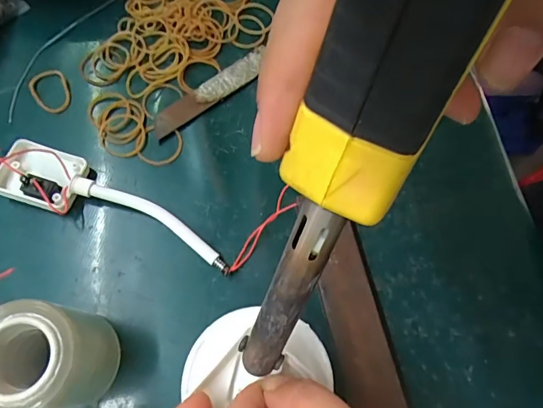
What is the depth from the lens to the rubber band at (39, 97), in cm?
31.2
